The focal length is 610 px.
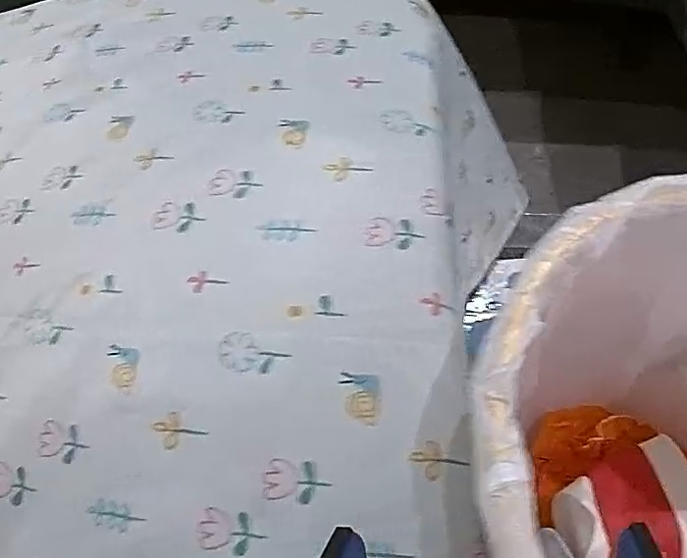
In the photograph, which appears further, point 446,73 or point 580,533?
point 446,73

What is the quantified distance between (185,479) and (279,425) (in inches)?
1.58

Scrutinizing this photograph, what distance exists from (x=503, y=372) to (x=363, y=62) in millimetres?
202

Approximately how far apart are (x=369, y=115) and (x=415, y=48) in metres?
0.064

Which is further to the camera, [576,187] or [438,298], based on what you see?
[576,187]

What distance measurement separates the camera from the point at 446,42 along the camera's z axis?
0.361 meters

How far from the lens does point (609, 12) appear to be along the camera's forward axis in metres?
1.018

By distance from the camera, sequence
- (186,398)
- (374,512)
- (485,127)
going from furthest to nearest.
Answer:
(485,127), (186,398), (374,512)

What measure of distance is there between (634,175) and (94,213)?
80.4cm

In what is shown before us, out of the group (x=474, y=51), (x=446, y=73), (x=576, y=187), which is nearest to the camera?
(x=446, y=73)

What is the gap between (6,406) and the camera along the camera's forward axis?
0.740 ft

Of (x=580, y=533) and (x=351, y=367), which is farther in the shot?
(x=580, y=533)

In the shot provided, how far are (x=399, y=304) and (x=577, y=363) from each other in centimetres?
14.5

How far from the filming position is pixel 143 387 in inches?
8.88

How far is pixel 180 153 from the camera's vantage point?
288mm

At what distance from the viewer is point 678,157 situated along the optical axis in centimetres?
85.9

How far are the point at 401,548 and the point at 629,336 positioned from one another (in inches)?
8.03

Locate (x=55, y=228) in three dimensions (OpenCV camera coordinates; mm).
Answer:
(-141, -29, 271)

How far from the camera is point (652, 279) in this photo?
26.7cm

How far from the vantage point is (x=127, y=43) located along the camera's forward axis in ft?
1.132

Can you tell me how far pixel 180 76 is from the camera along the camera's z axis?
1.054 feet

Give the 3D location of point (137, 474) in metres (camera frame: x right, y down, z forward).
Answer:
(-0.079, 0.068, 0.208)

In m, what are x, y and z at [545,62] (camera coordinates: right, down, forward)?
(0.329, -0.390, 0.972)
